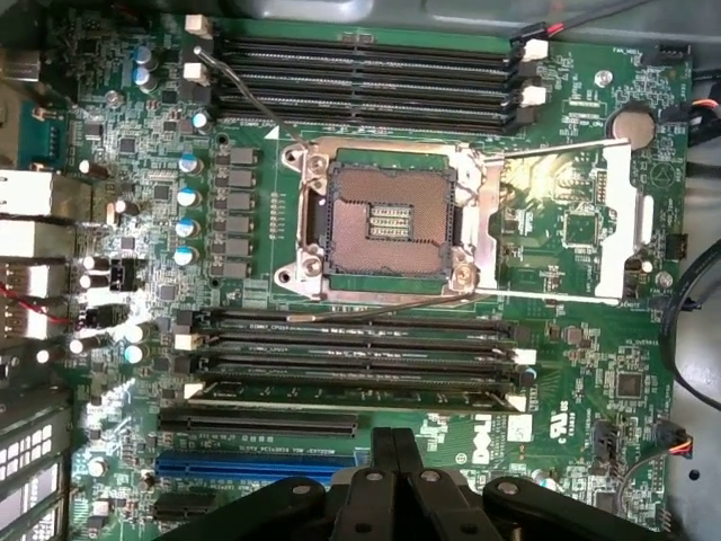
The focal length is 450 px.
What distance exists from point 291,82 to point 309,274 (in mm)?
88

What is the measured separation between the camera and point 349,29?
0.205 metres

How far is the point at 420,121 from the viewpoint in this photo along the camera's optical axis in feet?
0.677

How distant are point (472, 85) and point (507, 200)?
0.183 feet

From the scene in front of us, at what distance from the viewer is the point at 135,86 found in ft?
0.665

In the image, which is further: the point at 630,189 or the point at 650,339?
the point at 650,339

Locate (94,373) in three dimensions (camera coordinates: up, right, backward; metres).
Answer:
(-0.046, -0.124, -0.204)

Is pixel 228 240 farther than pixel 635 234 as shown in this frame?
Yes

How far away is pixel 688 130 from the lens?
213 millimetres

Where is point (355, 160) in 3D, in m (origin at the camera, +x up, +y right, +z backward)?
(0.054, -0.002, -0.207)

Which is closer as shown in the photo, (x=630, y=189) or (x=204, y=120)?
(x=630, y=189)

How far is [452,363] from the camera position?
0.678 feet

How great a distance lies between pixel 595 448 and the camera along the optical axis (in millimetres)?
212

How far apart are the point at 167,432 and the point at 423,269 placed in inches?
5.41

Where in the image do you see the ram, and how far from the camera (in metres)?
[350,396], 0.198 metres

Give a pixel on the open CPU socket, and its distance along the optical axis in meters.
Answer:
(389, 220), 0.207 meters

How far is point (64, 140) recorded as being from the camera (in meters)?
0.200

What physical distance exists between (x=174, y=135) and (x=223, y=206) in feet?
0.133

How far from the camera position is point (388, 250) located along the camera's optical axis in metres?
0.206
